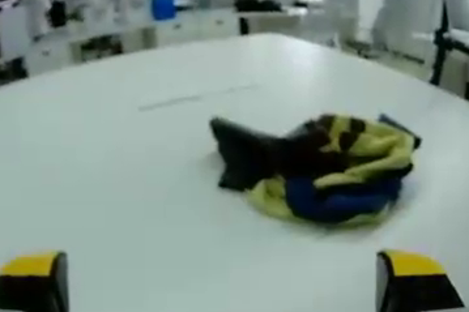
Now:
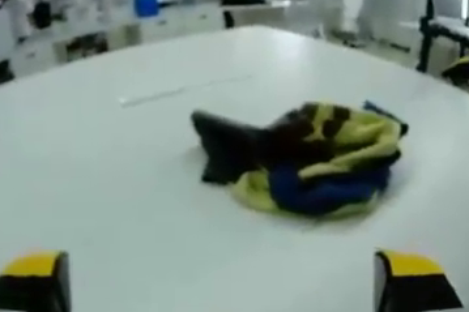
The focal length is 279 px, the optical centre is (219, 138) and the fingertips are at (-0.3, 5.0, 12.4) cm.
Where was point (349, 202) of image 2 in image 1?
[361, 213]
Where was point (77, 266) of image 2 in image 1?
[79, 267]
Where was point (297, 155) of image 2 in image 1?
[314, 164]
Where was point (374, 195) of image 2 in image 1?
[385, 206]
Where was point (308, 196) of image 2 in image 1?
[323, 205]
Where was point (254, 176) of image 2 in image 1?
[270, 184]
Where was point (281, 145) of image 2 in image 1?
[298, 154]
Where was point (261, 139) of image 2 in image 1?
[279, 147]
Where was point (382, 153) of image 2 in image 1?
[395, 165]
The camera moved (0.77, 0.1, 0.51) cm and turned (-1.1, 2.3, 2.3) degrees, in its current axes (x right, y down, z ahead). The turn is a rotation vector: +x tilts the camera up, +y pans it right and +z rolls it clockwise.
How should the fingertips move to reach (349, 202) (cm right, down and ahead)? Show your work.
Match in image 1: (361, 213)
Lens distortion: too large to triangulate
Depth ≈ 23.7 cm
Right of the camera ≈ 12.3 cm
Down from the camera ≈ 6.1 cm
From the fingertips = (right, down, depth) - fingertips = (12.3, 6.1, 23.7) - (-0.3, 5.0, 12.4) = (12.6, 1.1, 11.3) cm
If I closed now, would that point be between the fingertips? no
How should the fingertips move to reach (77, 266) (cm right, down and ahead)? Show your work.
Match in image 1: (79, 267)
Lens distortion: too large to triangulate
Depth ≈ 20.7 cm
Right of the camera ≈ -12.7 cm
Down from the camera ≈ 11.6 cm
From the fingertips = (right, down, depth) - fingertips = (-12.7, 11.6, 20.7) - (-0.3, 5.0, 12.4) = (-12.4, 6.6, 8.3) cm
If I closed now, would that point be between the fingertips? no
